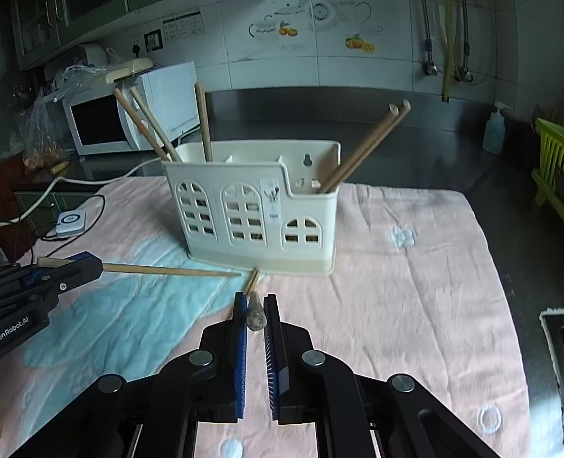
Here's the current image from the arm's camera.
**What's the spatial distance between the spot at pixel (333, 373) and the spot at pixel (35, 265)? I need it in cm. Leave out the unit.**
21.8

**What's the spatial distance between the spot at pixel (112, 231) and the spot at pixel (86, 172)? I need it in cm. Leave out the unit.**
50.4

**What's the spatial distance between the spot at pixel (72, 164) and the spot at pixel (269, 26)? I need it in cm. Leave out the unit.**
87.9

